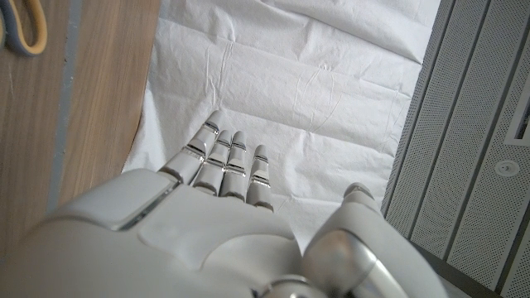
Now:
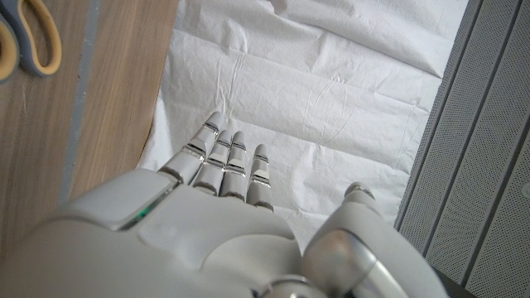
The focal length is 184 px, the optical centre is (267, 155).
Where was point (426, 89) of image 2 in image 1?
[407, 75]
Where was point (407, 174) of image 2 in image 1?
[392, 157]
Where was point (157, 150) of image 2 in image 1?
[148, 142]
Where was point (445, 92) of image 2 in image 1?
[425, 80]
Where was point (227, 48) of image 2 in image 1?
[214, 37]
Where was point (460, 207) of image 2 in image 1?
[441, 187]
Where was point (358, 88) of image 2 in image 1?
[344, 75]
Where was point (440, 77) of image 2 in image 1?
[420, 63]
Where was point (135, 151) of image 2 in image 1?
[125, 142]
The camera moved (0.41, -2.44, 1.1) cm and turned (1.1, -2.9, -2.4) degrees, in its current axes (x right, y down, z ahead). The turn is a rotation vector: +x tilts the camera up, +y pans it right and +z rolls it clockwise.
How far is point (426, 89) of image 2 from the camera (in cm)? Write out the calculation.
Same point in image 1: (407, 75)
Lens distortion: small, but non-square pixels can throw off triangulation
Depth by eye: about 64.4 cm
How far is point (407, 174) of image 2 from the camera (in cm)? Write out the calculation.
Same point in image 1: (392, 157)
Lens distortion: small
Without the rotation = (392, 157) rotated by (-1.1, 2.9, 2.4) degrees = (406, 166)
Parallax in y = 166 - 174 = -8 px, too small to triangulate
Depth by eye: about 68.9 cm
